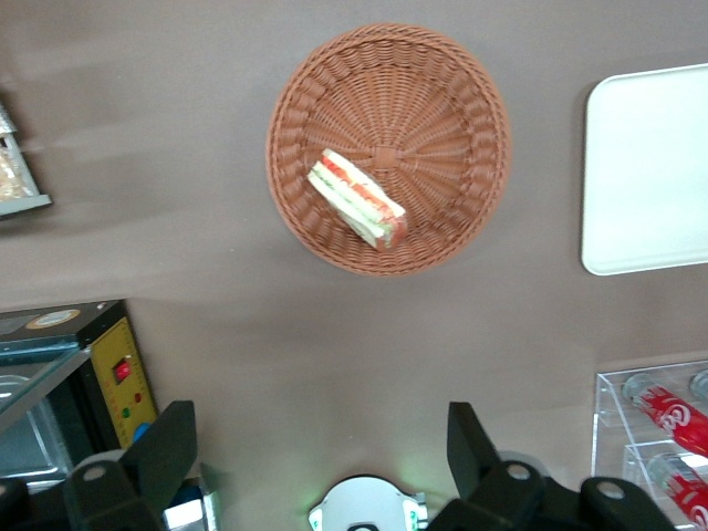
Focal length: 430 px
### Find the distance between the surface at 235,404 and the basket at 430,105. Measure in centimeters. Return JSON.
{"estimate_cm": 52.6}

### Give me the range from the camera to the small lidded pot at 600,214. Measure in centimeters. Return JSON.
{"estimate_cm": null}

